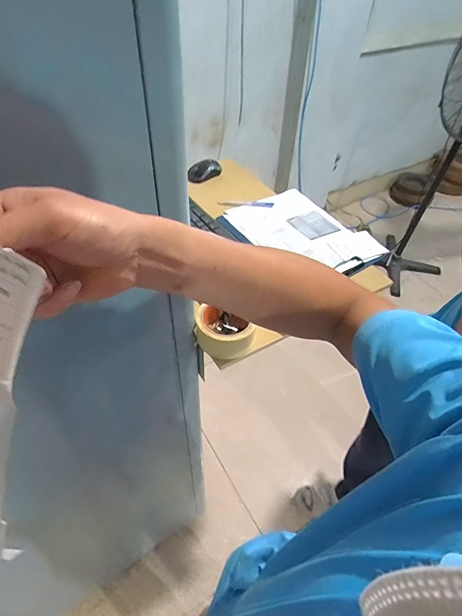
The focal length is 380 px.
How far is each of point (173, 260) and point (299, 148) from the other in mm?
2116

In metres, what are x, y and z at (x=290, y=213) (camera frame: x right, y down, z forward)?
(0.137, -0.219, 0.884)

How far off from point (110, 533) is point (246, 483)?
56.3cm

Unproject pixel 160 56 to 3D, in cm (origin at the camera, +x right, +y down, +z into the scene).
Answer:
(-5.9, -21.0, 31.9)

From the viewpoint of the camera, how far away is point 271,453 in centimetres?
157.1

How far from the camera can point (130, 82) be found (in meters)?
0.33

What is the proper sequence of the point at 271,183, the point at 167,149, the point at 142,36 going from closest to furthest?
the point at 142,36 < the point at 167,149 < the point at 271,183

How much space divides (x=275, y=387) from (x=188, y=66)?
153.6 centimetres

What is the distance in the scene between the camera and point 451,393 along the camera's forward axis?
28.3 cm

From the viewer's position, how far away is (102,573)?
3.678 ft

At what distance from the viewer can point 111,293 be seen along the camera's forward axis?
28.5 cm

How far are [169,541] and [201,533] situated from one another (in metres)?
0.12

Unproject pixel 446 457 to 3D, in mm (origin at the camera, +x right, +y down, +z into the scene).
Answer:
(147, 102, 260)

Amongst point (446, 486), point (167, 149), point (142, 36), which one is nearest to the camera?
point (446, 486)

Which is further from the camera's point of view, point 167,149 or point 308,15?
point 308,15

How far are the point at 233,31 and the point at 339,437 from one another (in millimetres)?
1734

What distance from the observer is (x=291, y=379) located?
1.66 metres

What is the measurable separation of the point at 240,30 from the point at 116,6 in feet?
5.16

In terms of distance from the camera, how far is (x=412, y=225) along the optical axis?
2329 millimetres

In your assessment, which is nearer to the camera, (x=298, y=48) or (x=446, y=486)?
(x=446, y=486)

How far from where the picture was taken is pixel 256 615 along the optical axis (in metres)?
0.34

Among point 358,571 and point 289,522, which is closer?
point 358,571

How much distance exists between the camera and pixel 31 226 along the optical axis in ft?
0.74
